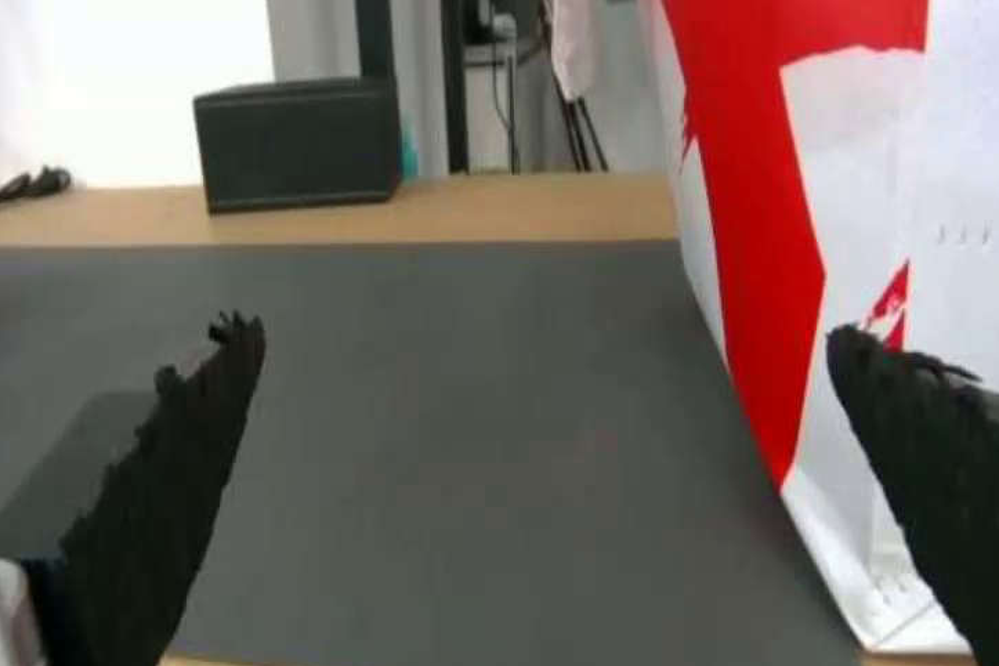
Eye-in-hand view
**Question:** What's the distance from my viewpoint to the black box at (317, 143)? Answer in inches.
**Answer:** Approximately 28.3 in

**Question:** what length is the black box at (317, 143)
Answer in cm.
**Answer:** Approximately 21.3 cm

